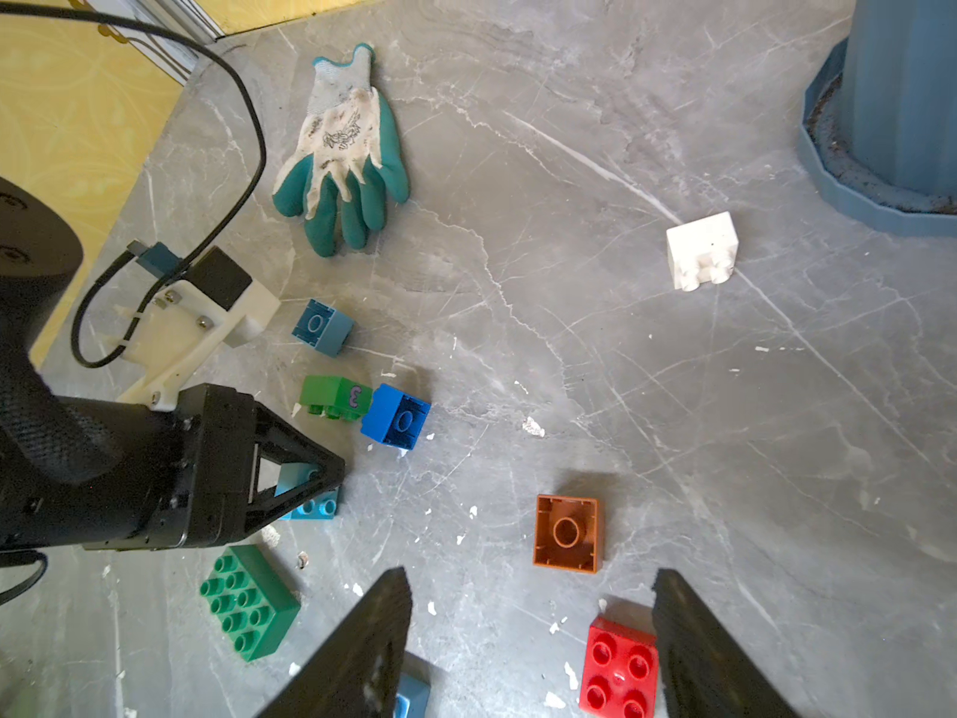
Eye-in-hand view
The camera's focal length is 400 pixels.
### On which side should I place a label so it sits over the small green brick seen at x=252, y=602, right or left?
left

### Suppose the image were accidentally flipped top-to-bottom. On which side of centre would the small green brick seen at x=252, y=602 then be, left or right?
left

